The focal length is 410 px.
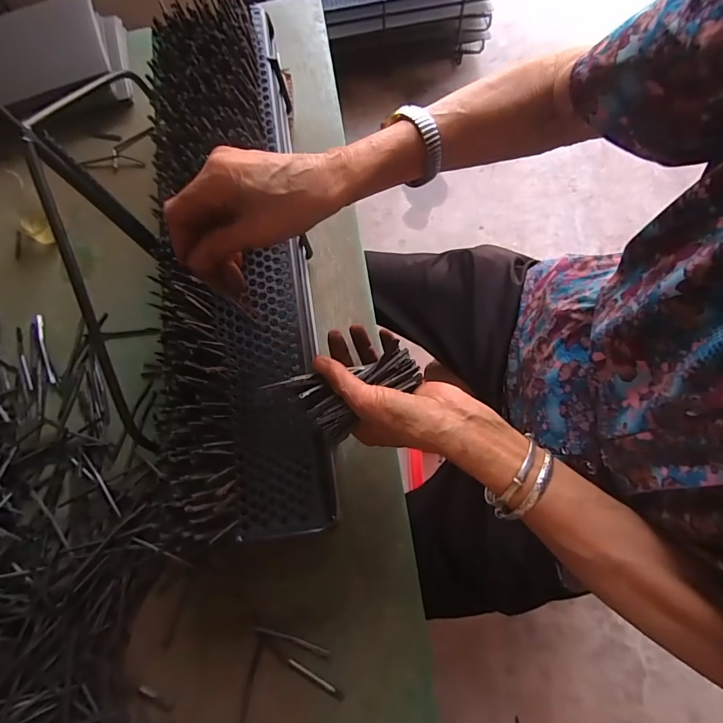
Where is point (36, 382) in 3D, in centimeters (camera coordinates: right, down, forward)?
(-39.1, 2.4, 49.2)

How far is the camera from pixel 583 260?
451mm

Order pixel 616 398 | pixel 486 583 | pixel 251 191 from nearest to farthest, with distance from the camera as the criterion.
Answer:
1. pixel 251 191
2. pixel 616 398
3. pixel 486 583

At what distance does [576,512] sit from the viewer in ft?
0.938

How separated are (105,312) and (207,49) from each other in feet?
1.063

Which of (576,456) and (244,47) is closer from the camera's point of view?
(576,456)

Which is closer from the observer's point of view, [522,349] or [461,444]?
[461,444]

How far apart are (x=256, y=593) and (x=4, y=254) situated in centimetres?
54.1

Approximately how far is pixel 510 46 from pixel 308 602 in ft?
5.727

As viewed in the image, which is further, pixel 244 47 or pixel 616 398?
pixel 244 47

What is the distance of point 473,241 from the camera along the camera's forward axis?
1217 mm

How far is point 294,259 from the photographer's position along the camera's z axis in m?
0.406

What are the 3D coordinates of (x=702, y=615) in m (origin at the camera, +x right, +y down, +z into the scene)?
(0.210, 0.156, 0.255)

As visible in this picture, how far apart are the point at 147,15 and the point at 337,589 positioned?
1723 mm

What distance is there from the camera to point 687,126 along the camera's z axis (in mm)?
255

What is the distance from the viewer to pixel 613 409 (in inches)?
12.12

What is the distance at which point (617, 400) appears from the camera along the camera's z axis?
0.304 m

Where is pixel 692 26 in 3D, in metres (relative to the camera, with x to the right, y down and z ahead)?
(0.180, -0.182, 0.224)

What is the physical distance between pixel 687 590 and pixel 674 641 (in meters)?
0.034

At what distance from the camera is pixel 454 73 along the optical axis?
4.565 feet

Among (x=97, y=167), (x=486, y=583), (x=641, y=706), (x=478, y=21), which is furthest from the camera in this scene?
(x=478, y=21)

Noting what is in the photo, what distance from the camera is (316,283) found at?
0.505 meters

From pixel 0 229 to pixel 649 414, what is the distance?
75.4 cm
